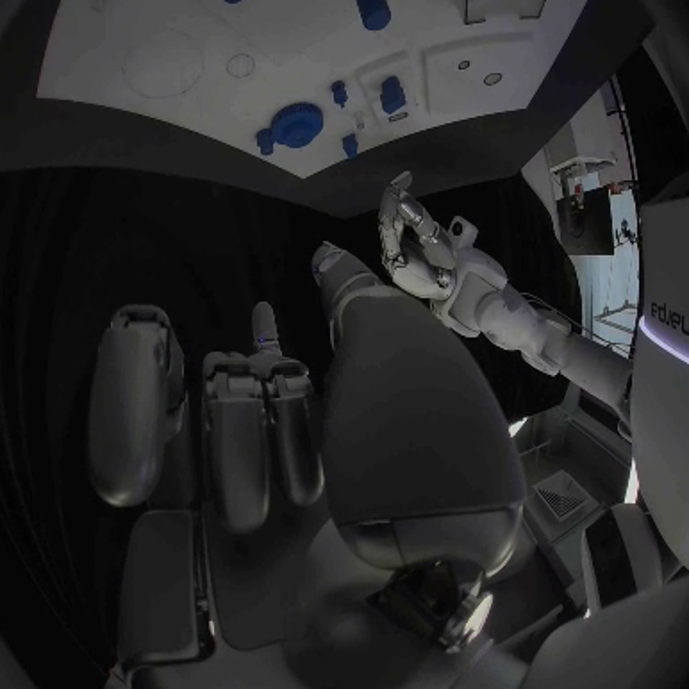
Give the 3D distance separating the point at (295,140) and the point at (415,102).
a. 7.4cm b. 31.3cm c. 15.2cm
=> c
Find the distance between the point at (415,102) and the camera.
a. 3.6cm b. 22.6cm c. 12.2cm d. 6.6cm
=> b
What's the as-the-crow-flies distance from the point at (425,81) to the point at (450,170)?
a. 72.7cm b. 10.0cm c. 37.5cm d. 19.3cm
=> c
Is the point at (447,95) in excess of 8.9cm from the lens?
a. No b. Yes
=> b
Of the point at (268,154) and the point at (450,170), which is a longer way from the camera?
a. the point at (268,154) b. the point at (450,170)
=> b
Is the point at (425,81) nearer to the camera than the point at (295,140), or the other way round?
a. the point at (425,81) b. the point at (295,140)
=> a
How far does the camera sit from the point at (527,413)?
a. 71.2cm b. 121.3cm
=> b
